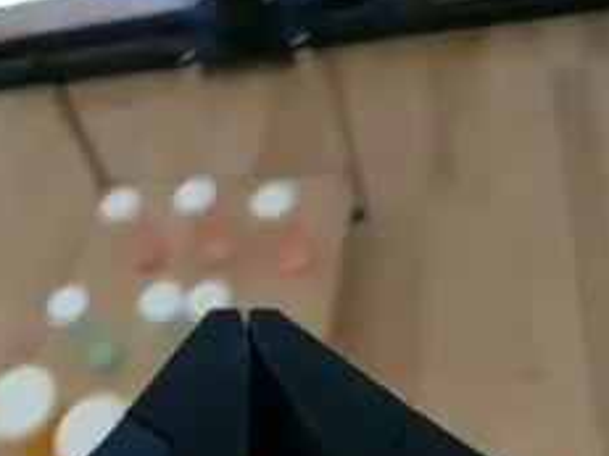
[request] Which is further off, point [114, 264] or point [336, 404]?
[reply] point [114, 264]
[request] Now determine: point [6, 322] or point [188, 27], which is farther from the camera?
[reply] point [188, 27]
[request] Measure how much further back point [112, 127] is relative to point [59, 341]. Use centimetres. No need to be exact. Number only.
[reply] 22
[request] In this photo, does point [125, 204] lie less than 30cm from the point the shot was taken from? Yes or no?
[reply] no
